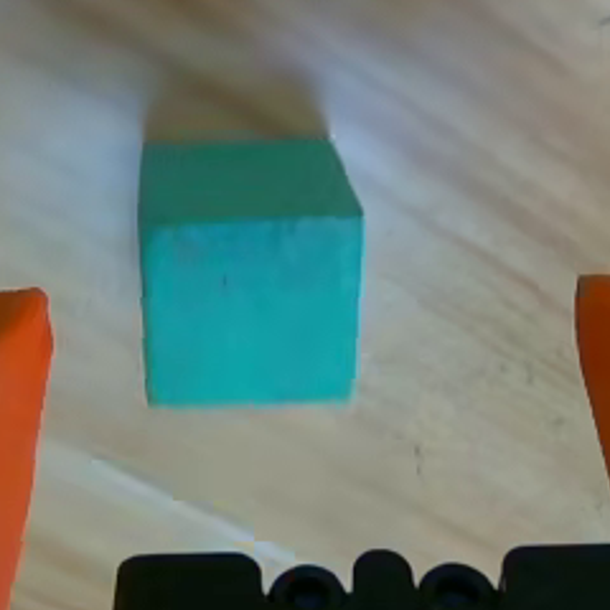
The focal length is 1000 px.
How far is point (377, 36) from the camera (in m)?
0.20
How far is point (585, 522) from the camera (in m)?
0.27
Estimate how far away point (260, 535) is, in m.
0.26
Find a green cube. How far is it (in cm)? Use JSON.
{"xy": [250, 224], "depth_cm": 17.7}
